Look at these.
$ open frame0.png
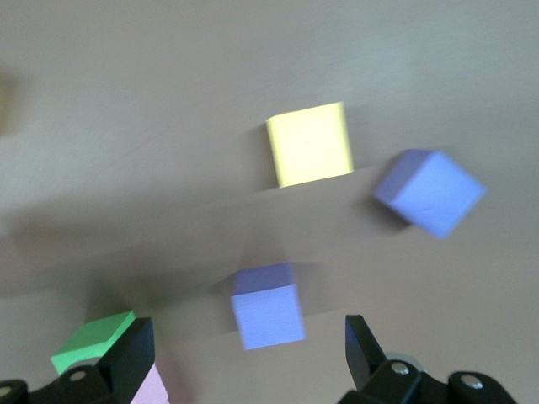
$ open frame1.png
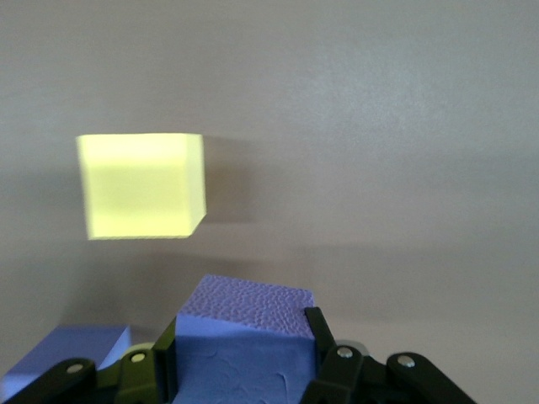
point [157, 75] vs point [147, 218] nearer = point [147, 218]
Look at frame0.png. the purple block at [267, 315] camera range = 31.8 cm
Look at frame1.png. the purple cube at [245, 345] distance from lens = 12.7 cm
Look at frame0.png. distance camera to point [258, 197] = 35.3 cm
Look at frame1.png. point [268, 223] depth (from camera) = 26.1 cm
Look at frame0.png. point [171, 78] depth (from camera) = 32.8 cm
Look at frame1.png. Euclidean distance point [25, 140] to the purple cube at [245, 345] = 23.2 cm
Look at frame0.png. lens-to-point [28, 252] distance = 35.8 cm
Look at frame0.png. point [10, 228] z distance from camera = 35.3 cm
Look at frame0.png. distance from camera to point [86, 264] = 36.2 cm
